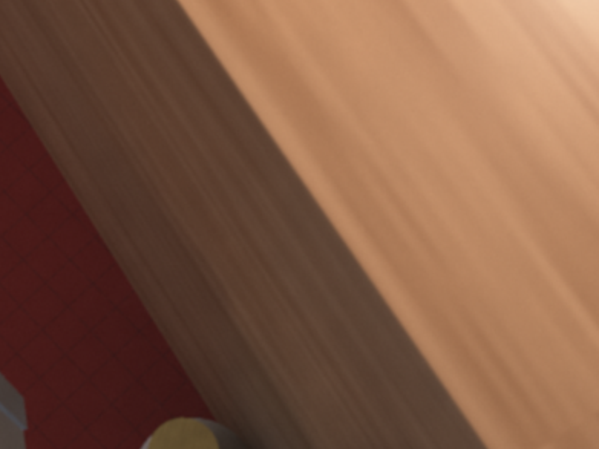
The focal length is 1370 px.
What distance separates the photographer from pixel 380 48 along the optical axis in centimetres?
23.8

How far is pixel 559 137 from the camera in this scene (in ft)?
0.767

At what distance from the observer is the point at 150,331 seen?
0.820 m

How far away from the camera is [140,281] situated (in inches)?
29.07

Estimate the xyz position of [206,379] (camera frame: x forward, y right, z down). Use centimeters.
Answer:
(69.5, -4.7, 7.8)

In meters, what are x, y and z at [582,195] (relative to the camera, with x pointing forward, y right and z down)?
(0.231, 0.046, -0.005)

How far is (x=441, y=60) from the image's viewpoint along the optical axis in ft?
0.779

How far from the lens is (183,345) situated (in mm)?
711

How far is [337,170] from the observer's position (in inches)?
9.10

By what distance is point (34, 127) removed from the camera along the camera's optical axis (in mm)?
846

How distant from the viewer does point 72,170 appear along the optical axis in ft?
2.433
